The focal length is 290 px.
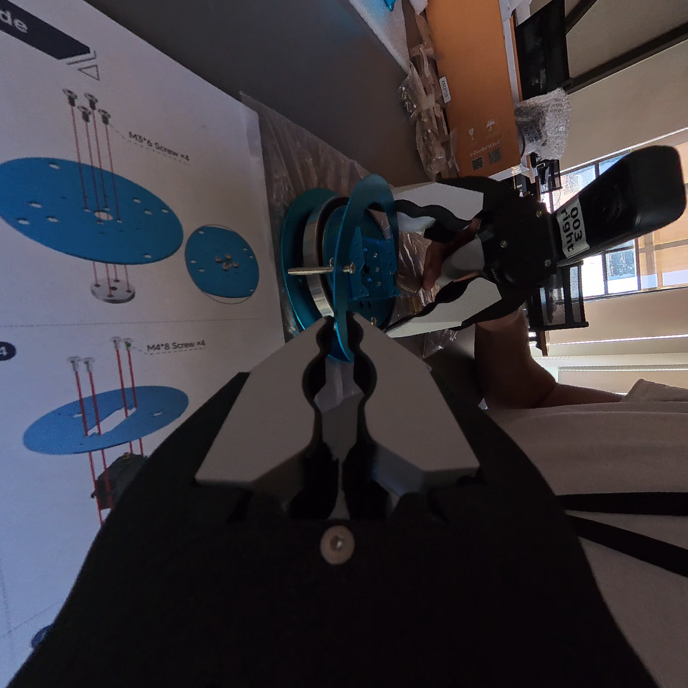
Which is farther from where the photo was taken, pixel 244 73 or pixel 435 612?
pixel 244 73

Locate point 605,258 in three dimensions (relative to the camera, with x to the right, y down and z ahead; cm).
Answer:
(437.6, -142.3, 482.6)

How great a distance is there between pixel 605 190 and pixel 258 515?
0.246 metres

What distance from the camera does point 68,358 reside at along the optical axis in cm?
9.0

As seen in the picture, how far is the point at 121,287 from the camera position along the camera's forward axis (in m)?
0.102

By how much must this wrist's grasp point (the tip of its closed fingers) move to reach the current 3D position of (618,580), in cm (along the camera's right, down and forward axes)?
(18.6, 17.5, 4.4)

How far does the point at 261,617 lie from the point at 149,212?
0.130 meters

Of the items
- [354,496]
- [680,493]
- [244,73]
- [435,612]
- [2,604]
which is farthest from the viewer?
[680,493]

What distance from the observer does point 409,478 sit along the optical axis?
67 millimetres

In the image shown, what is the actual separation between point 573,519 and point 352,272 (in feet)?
0.868

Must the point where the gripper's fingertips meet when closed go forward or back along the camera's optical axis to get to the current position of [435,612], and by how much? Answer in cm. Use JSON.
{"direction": "back", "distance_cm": 11.0}

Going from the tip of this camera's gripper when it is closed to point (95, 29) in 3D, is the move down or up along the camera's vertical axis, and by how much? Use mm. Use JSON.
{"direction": "up", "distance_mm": 96}

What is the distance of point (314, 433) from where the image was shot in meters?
0.074

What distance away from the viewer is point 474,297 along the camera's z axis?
0.222m

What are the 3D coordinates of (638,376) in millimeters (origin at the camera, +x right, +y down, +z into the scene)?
(4088, 450, 4004)

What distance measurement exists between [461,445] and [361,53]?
13.02 inches

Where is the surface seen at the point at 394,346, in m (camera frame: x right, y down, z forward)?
(0.019, 0.001, 0.107)

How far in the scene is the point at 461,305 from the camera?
0.721 feet

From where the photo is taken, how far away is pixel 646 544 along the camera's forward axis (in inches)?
7.92

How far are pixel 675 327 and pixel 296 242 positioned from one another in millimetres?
6735

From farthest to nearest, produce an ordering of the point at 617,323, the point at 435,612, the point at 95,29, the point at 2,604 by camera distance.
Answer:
the point at 617,323
the point at 95,29
the point at 2,604
the point at 435,612

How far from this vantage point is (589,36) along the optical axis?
14.461ft

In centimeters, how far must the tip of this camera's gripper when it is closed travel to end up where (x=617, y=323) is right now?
662.1

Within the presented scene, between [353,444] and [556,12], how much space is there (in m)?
2.620

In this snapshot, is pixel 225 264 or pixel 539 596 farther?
pixel 225 264

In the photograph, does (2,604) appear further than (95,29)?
No

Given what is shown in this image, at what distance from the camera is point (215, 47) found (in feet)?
0.455
